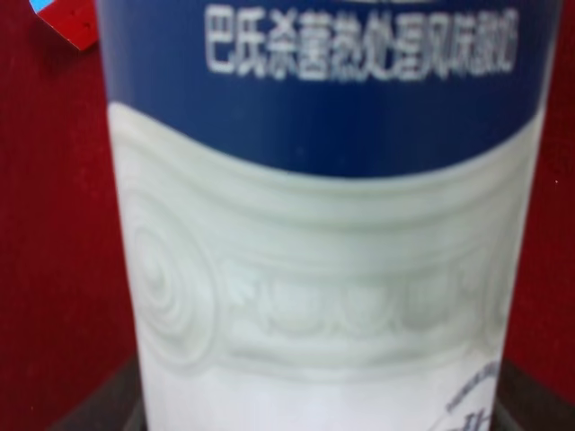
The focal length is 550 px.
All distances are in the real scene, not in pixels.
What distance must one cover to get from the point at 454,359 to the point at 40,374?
14.95 inches

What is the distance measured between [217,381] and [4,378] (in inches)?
15.35

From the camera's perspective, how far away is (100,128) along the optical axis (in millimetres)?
419

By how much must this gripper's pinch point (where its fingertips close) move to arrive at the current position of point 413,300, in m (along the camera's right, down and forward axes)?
(0.011, -0.018, -0.054)

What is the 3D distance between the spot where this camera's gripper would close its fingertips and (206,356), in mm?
56

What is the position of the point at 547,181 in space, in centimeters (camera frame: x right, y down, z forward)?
(15.9, -2.2, 34.2)

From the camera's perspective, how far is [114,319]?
0.38 m

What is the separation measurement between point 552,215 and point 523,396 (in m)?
0.29

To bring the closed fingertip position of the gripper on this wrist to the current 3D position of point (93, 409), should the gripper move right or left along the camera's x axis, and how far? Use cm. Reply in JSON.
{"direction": "left", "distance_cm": 3.1}

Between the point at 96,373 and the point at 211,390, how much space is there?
34.4 centimetres

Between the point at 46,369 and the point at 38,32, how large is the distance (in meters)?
0.27

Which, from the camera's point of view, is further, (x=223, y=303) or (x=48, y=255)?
(x=48, y=255)

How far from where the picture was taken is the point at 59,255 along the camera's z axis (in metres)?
0.40

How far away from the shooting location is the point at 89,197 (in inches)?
16.05

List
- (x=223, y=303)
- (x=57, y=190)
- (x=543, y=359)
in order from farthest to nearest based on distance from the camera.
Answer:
(x=57, y=190)
(x=543, y=359)
(x=223, y=303)

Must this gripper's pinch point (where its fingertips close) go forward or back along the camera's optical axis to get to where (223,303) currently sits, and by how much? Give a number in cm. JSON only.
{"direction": "back", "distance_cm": 5.6}

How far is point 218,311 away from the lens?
65 millimetres

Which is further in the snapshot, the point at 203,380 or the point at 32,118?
the point at 32,118

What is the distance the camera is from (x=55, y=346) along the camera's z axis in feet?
1.27

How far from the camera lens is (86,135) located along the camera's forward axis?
42.0 cm

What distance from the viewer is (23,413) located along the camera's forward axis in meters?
0.38

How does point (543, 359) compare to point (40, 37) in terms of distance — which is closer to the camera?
point (543, 359)

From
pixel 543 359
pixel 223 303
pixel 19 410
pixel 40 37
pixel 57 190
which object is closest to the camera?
pixel 223 303

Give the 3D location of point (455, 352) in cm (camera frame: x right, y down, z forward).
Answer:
(2.2, 1.8, 7.4)

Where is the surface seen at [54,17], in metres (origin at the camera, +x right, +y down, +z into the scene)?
(-0.170, -0.144, 0.400)

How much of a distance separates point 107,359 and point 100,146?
15.6 centimetres

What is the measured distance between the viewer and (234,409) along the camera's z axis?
6.7 centimetres
